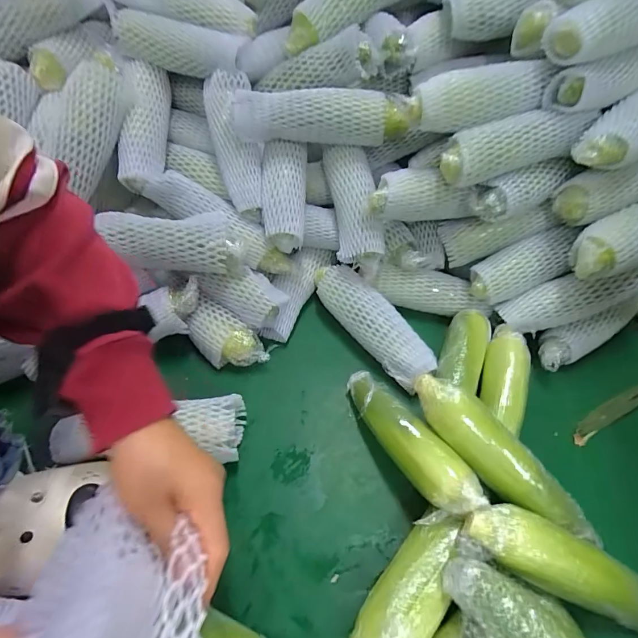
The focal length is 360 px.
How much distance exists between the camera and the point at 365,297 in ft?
1.69

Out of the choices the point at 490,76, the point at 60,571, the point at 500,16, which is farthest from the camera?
the point at 500,16

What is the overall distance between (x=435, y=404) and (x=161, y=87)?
1.999 ft

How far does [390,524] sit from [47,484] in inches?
13.95

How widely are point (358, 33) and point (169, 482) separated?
1.854 ft

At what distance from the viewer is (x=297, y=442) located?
0.47m

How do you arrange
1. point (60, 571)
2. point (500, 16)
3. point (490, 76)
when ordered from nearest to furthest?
point (60, 571) → point (490, 76) → point (500, 16)

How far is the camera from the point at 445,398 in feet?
1.25

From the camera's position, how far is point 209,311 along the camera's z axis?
1.686 feet

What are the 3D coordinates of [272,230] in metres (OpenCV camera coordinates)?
(-0.065, -0.124, 0.505)

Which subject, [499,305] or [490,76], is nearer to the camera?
[490,76]

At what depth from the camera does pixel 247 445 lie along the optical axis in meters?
0.46

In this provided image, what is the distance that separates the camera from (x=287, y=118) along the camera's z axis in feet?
1.59

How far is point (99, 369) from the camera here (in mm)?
259

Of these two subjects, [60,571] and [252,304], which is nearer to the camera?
[60,571]

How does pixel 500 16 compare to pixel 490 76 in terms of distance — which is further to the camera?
pixel 500 16

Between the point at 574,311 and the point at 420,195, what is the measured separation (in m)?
0.26

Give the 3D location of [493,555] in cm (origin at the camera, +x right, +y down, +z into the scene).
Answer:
(15.3, 20.7, 32.2)

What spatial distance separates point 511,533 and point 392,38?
581 mm

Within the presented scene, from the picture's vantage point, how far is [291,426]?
477 millimetres

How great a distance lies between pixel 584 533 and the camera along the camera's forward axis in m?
0.36

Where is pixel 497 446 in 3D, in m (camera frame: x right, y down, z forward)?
(0.182, 0.129, 0.369)

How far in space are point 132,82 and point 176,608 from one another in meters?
0.63
